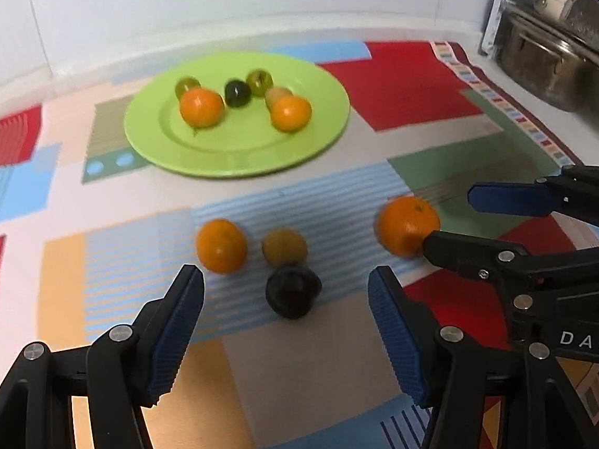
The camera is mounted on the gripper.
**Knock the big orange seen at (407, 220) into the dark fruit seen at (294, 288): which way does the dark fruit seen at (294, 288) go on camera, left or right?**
Left

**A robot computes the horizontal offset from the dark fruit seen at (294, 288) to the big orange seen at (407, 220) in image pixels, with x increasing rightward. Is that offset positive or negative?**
Positive

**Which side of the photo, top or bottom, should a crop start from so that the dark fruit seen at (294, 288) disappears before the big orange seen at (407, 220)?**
Bottom

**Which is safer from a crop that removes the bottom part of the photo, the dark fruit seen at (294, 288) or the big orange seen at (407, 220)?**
The big orange

